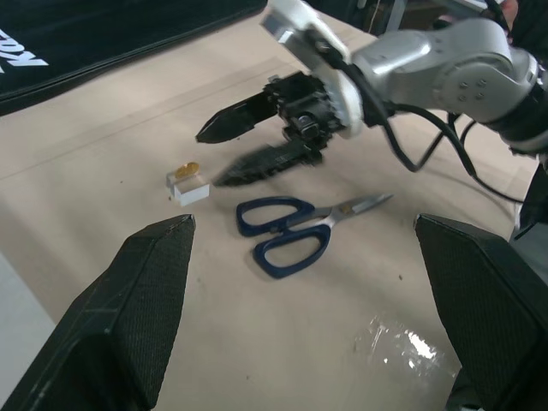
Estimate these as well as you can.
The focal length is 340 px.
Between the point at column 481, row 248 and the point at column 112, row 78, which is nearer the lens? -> the point at column 481, row 248
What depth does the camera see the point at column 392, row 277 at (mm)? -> 295 mm
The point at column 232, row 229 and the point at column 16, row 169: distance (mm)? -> 212 mm
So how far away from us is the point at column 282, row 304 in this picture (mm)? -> 261 mm
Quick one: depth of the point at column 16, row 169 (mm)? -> 311 mm
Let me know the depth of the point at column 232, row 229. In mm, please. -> 303 mm
